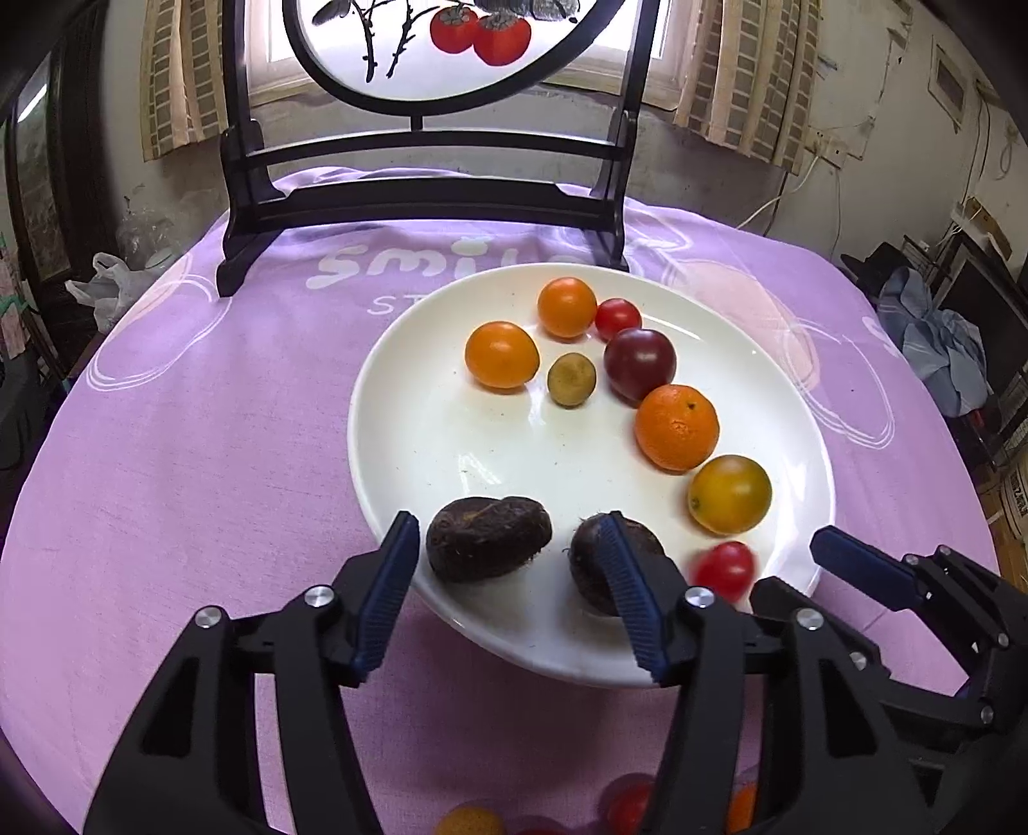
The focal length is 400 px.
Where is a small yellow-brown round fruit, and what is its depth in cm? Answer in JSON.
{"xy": [572, 375], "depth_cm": 20.0}
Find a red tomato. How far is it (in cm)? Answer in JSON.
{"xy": [615, 314], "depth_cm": 23.5}
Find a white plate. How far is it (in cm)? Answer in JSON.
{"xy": [430, 439], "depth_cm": 19.1}
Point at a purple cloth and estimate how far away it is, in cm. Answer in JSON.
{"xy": [191, 476], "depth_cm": 16.2}
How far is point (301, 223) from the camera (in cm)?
30.3
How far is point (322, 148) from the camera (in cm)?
25.0
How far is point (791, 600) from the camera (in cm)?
8.7
